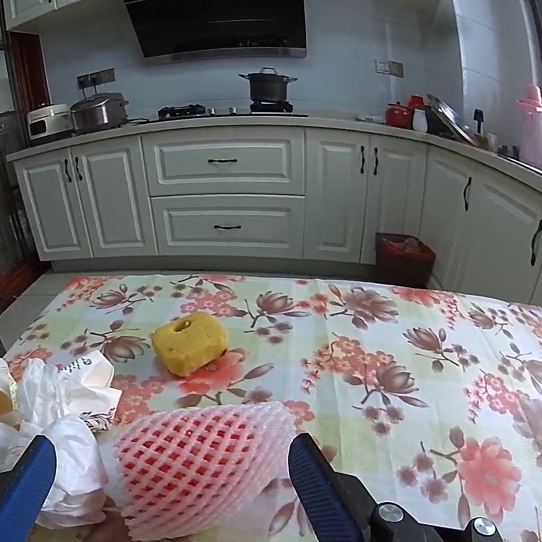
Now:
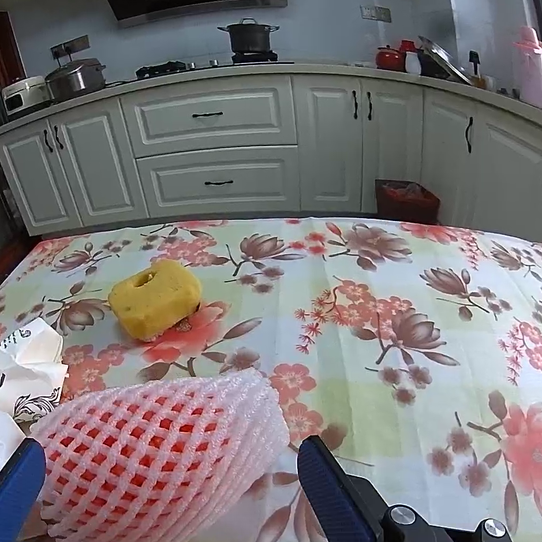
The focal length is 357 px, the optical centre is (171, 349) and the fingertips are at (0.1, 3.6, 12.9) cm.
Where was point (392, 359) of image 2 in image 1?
[373, 401]
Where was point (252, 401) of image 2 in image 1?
[277, 421]
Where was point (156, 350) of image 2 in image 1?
[190, 384]
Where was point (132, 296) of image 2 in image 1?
[174, 339]
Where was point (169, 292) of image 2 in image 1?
[205, 339]
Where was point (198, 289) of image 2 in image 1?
[226, 338]
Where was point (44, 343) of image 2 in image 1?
[101, 371]
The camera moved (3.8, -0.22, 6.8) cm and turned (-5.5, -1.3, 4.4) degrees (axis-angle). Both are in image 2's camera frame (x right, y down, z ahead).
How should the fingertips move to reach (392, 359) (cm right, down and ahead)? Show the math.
Match in image 1: (373, 401)
Lens distortion: too large to triangulate
Depth by eye ≈ 21.6 cm
Right of the camera ≈ 15.5 cm
Down from the camera ≈ 0.7 cm
From the fingertips = (right, down, depth) - fingertips = (15.5, 0.7, 21.6) - (0.1, 3.6, 12.9) = (15.4, -2.9, 8.7) cm
Would closing now pinch that exact spot? no
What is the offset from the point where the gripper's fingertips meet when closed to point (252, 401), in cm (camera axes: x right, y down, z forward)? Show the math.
Match in image 1: (277, 421)
Lens distortion: too large to triangulate
Depth by eye ≈ 14.3 cm
Right of the camera = (x - centre x) · depth / focal length = (252 - 171) · 14.3 / 357 = 3.2 cm
Down from the camera = (y - centre y) · depth / focal length = (401 - 349) · 14.3 / 357 = 2.1 cm
From the fingertips = (right, down, depth) - fingertips = (3.2, 2.1, 14.3) - (0.1, 3.6, 12.9) = (3.1, -1.5, 1.4) cm
Would closing now pinch that exact spot? no
